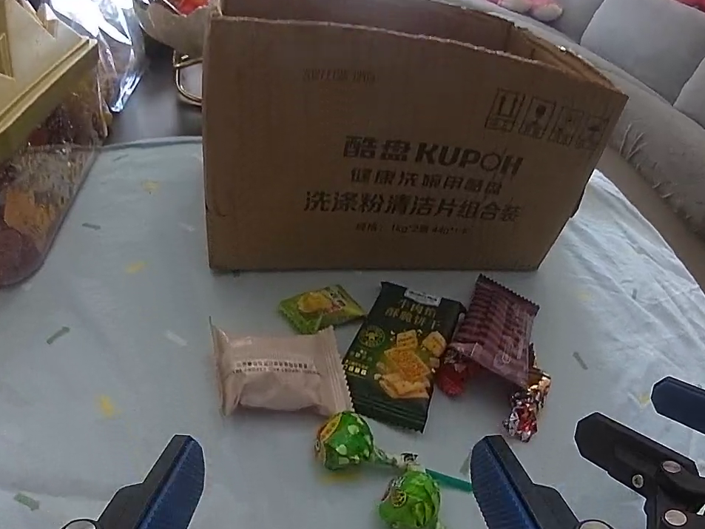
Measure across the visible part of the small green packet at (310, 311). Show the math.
True size: about 4.0 cm
Edges: (284, 319), (353, 299)
Size in the image = sqrt((353 - 284)^2 + (319 - 299)^2) = 72 px
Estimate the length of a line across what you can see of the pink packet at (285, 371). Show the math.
True size: about 6.0 cm
Edges: (216, 370), (343, 372)
Size in the image = sqrt((343 - 216)^2 + (372 - 370)^2) = 127 px
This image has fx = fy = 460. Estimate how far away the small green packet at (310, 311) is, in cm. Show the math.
Distance from the camera = focal length * true size / size in the image = 460 * 4.0 / 72 = 25.6 cm
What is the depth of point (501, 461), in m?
0.098
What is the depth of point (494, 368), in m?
0.217
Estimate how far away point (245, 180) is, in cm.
21.8
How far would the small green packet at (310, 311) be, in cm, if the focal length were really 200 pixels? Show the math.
Distance from the camera = focal length * true size / size in the image = 200 * 4.0 / 72 = 11.1 cm
